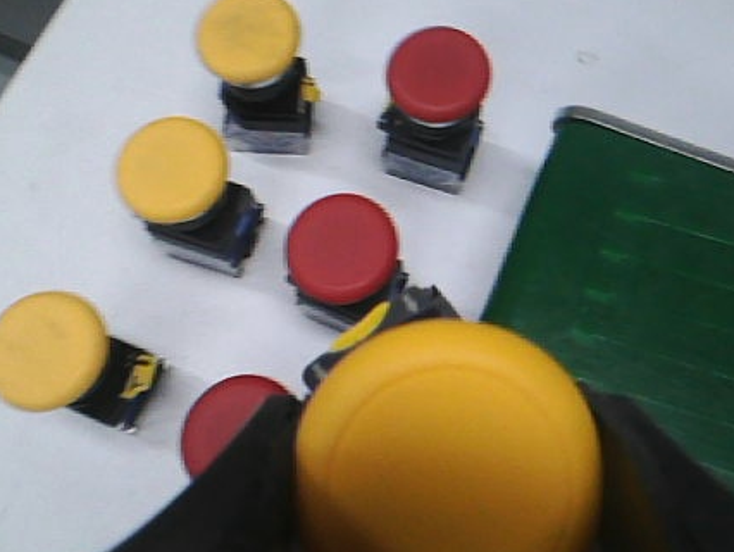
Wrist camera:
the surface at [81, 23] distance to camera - 0.396 m
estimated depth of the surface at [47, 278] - 0.363 m
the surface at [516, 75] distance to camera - 0.377 m
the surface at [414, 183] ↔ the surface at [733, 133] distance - 0.144 m
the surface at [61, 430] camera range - 0.346 m
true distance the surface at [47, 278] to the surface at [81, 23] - 0.120 m
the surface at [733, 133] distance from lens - 0.363 m
